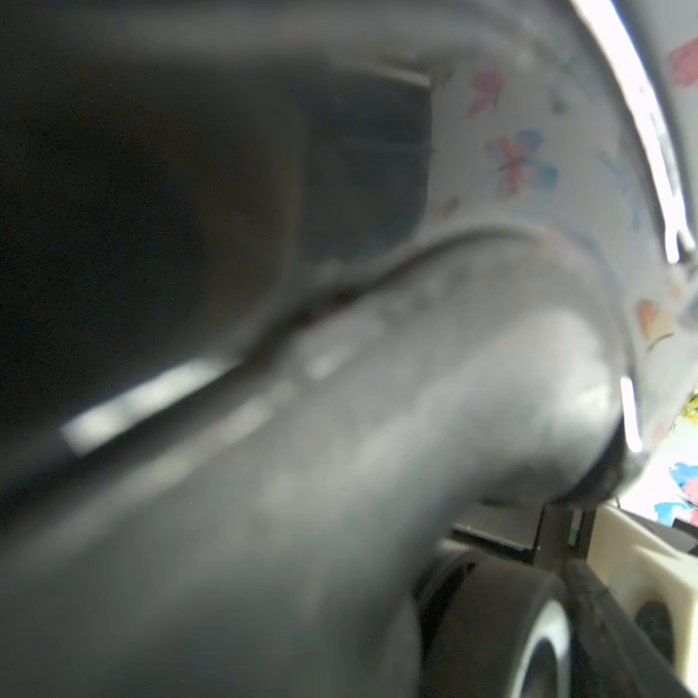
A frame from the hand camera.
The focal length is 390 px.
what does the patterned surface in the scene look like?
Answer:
it's a white surface with colorful butterflies printed on it.
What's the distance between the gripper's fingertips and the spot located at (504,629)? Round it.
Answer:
3 cm
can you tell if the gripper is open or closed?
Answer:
no, it's not clear from this view
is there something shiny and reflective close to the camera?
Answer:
yes, a shiny, dark silvery object fills much of the view.
